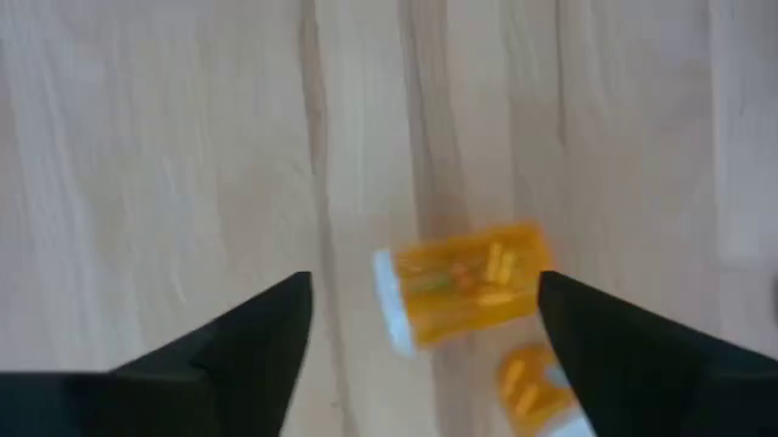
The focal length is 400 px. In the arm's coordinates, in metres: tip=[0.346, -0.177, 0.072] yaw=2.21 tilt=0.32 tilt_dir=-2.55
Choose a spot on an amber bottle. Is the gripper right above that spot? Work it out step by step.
Amber bottle: at (462, 285)
Spot straight below the gripper: (413, 259)
Error right in the image ~ 0.022 m
Error up in the image ~ -0.011 m
Image right, in the arm's axes = (cos(yaw), sin(yaw)) = (cos(2.21), sin(2.21)) = (-0.597, 0.803)
Image up, in the arm's axes = (-sin(yaw), cos(yaw)) = (-0.803, -0.597)
Move = error right * image right + error up * image up = 0.022 * (-0.597, 0.803) + (-0.011) * (-0.803, -0.597) = (-0.004, 0.024) m
Goal = tip + move = (0.346, -0.177) + (-0.004, 0.024) = (0.342, -0.153) m
Distance to move = sqrt((-0.004)**2 + 0.024**2) = 0.024 m
Lined up (within 0.02 m)? 0.024 >= 0.02, so no
